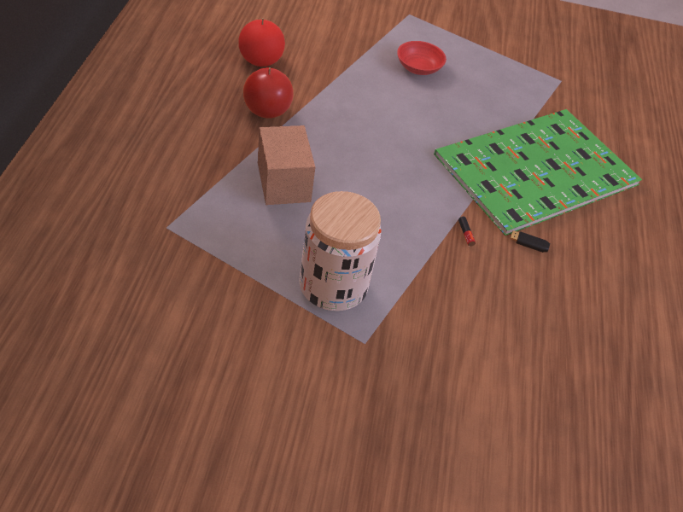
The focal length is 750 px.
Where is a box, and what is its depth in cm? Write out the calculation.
Position in the image: (285, 165)
Endpoints: (284, 127), (288, 203)
Size in pixels = √((288 − 284)² + (203 − 127)²) = 76 px
True size ≈ 10.0 cm
Depth = focal length × true size ÷ size in pixels = 750 × 10.0 ÷ 76 = 98.7 cm
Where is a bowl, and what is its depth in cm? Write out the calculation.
Position in the image: (421, 57)
Endpoints: (399, 58), (446, 58)
Size in pixels = 446 − 399 = 47 px
True size ≈ 7.5 cm
Depth = focal length × true size ÷ size in pixels = 750 × 7.5 ÷ 47 = 119.7 cm
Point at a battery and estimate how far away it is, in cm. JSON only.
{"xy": [466, 231], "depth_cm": 97.1}
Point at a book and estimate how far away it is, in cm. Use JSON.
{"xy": [536, 170], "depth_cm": 106.4}
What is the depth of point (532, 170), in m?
1.062
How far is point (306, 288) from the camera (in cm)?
86.4
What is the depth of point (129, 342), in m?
0.815
